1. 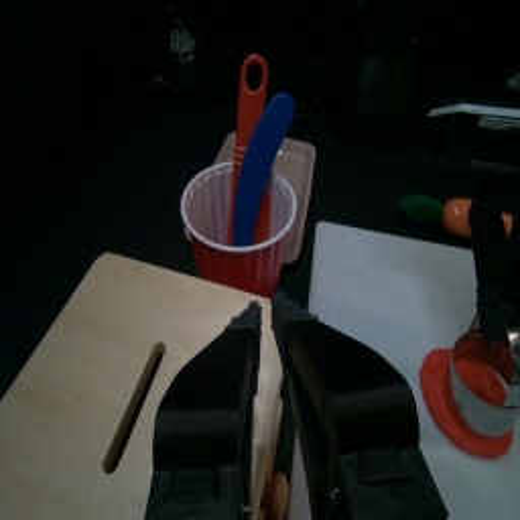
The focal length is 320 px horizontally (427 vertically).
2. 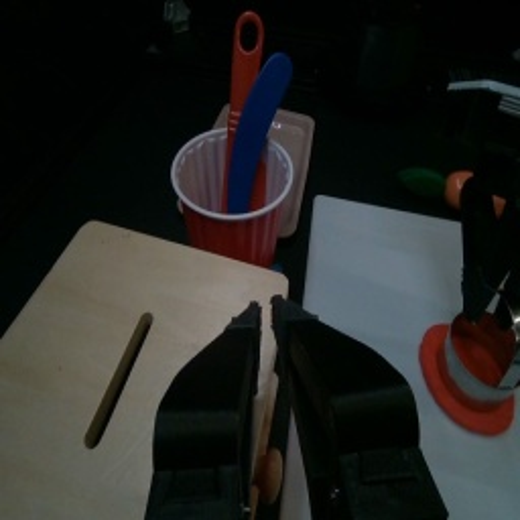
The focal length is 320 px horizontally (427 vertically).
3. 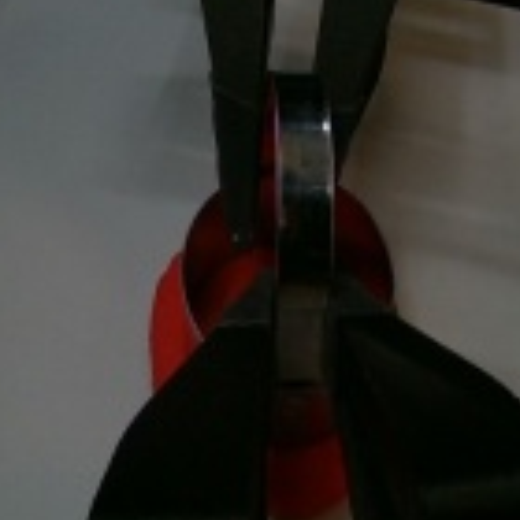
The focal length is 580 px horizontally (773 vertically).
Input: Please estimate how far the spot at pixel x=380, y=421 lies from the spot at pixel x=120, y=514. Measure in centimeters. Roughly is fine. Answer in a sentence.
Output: The spot at pixel x=380, y=421 and the spot at pixel x=120, y=514 are 4 cm apart.
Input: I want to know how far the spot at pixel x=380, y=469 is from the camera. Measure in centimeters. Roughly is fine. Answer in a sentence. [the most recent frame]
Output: From where the picture was taken, the spot at pixel x=380, y=469 is about 9 cm away.
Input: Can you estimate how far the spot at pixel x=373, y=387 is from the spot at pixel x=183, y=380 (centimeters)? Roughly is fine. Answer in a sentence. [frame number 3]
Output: The distance separating the spot at pixel x=183, y=380 and the spot at pixel x=373, y=387 is roughly 3 cm.
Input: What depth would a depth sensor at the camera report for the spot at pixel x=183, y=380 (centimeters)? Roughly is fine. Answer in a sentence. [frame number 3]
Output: The spot at pixel x=183, y=380 sits 10 cm from the camera.
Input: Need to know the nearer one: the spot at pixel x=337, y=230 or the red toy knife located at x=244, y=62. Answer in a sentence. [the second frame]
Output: Looking at the spot at pixel x=337, y=230 and the red toy knife located at x=244, y=62, the camera sits closer to the red toy knife located at x=244, y=62.
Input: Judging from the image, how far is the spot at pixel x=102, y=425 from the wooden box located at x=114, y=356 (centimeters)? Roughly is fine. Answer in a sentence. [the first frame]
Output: Measured point to point, the spot at pixel x=102, y=425 and the wooden box located at x=114, y=356 are 3 cm apart.
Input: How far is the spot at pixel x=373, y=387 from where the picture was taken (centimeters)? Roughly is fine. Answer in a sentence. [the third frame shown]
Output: The spot at pixel x=373, y=387 appears at a camera distance of 9 cm.
